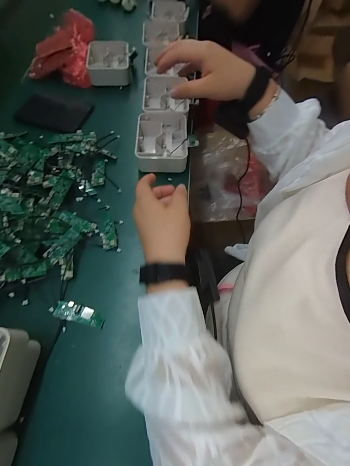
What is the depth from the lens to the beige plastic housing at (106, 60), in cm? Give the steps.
Edge pixels: (108, 40), (108, 86)
Real size across the line of sight ≈ 11.5 cm
Apparent size = 86 − 40 = 46 px
Focal length ≈ 220 px
Distance = focal length × real size ÷ apparent size = 220 × 11.5 ÷ 46 = 55.0 cm
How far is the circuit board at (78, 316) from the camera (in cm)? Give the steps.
Edge pixels: (53, 309), (104, 321)
Real size across the line of sight ≈ 7.6 cm
Apparent size = √((104 − 53)² + (321 − 309)²) = 52 px
Distance = focal length × real size ÷ apparent size = 220 × 7.6 ÷ 52 = 32.2 cm
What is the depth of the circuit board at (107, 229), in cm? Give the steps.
Edge pixels: (107, 213), (113, 249)
Real size across the line of sight ≈ 6.4 cm
Apparent size = √((113 − 107)² + (249 − 213)²) = 36 px
Distance = focal length × real size ÷ apparent size = 220 × 6.4 ÷ 36 = 39.1 cm
